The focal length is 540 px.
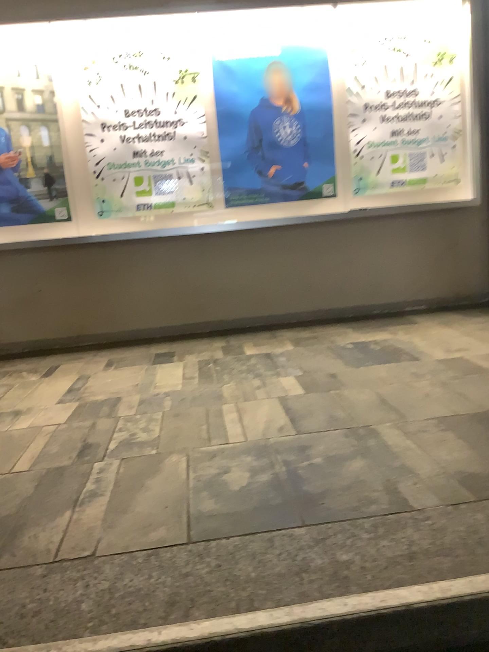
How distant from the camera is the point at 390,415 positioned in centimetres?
202

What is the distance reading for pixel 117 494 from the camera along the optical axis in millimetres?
1576

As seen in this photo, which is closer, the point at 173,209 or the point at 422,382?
the point at 422,382

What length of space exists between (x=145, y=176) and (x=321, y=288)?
1.54 m

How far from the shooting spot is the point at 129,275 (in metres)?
3.98

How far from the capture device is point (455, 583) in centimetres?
104

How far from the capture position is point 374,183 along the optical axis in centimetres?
403

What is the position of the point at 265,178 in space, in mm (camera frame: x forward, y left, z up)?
(3951, -156, 1023)

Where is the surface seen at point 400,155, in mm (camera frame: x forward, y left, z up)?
(4023, -1160, 1212)

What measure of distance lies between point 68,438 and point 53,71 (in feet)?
9.01

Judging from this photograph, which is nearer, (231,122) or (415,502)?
(415,502)

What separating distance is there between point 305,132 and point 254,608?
3.49m

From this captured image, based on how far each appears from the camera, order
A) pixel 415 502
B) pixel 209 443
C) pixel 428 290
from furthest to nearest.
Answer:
1. pixel 428 290
2. pixel 209 443
3. pixel 415 502

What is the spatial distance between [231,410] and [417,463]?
2.85 feet

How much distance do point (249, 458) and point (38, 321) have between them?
2.70 metres

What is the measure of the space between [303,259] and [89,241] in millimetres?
1574

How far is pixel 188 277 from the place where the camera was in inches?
159

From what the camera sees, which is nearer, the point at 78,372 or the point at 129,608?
the point at 129,608

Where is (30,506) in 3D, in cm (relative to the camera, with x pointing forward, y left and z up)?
(154, 61, -54)

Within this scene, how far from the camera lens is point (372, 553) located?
1188 mm

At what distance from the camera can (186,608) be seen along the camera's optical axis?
1071mm

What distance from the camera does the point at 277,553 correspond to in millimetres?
1224

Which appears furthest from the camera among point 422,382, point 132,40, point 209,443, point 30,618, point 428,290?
point 428,290
